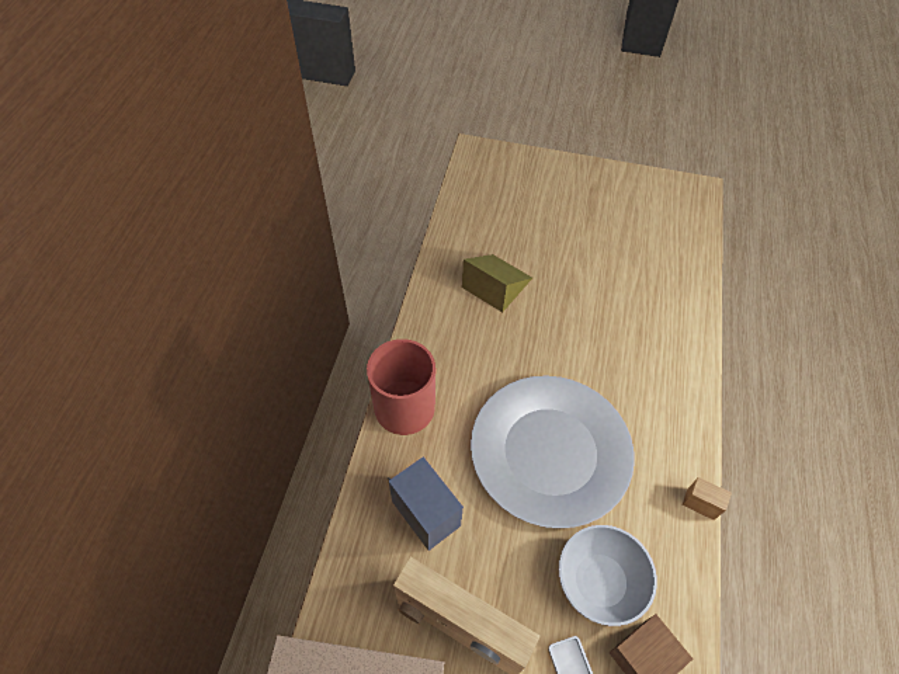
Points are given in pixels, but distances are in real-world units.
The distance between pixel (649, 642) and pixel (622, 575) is 93 mm.
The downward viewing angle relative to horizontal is 57°.
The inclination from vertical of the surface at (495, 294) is 0°.
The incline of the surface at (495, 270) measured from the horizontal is 38°.
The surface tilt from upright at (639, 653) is 90°.
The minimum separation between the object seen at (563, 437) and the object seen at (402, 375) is 61 mm.
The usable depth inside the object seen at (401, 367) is 109 mm.
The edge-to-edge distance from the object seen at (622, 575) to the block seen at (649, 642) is 8 mm.
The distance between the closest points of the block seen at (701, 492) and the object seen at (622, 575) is 99 mm.
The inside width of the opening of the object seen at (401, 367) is 82 mm.
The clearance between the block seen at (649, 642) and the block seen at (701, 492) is 162 mm.
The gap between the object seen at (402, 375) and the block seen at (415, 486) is 67 mm.
